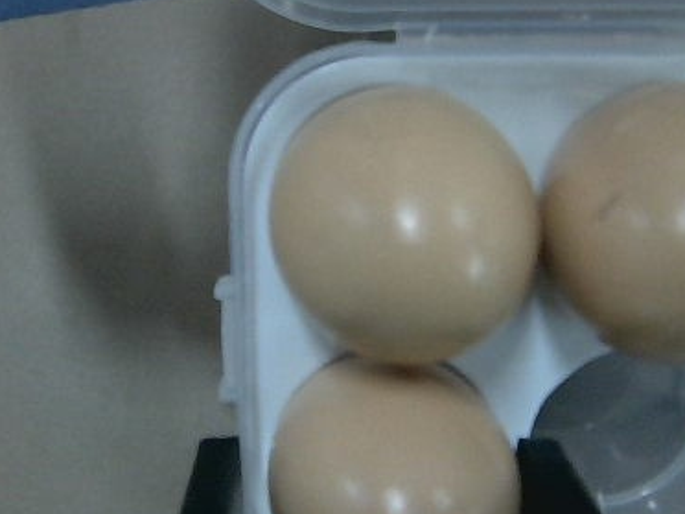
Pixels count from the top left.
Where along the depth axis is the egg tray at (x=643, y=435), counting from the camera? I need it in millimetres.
181 millimetres.

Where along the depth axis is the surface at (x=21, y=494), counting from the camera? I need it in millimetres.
190 millimetres.

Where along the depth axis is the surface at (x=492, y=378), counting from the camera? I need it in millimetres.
156 millimetres.

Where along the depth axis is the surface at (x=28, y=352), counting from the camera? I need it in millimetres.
183 millimetres.

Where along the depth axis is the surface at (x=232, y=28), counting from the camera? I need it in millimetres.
169 millimetres.

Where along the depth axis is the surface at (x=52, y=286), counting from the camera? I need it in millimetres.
180 millimetres.

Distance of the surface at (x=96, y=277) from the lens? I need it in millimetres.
180 millimetres.

